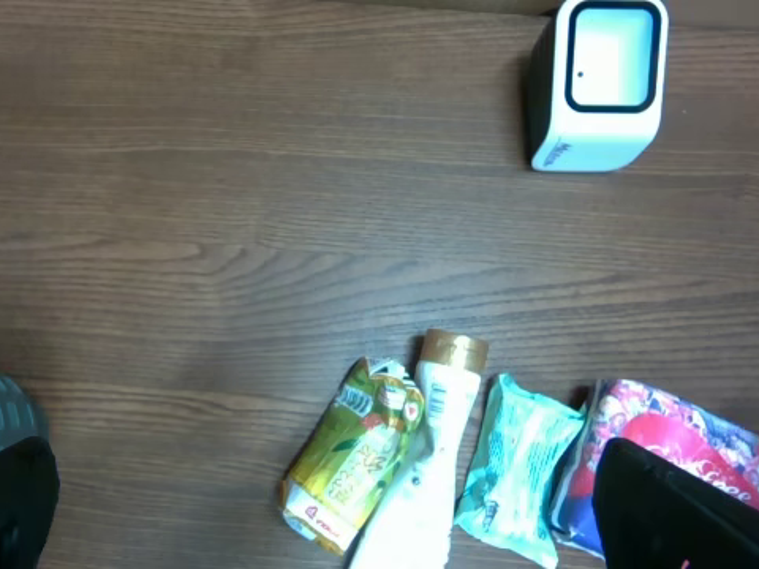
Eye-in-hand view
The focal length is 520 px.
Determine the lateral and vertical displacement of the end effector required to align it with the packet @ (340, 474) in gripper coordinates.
right 0.017 meters, then down 0.205 meters
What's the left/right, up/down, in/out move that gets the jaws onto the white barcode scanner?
right 0.220 meters, then up 0.053 meters, then forward 0.368 meters
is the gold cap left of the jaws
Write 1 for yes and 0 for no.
0
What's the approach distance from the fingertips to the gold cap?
~0.246 meters
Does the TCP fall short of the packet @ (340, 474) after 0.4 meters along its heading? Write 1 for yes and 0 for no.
0
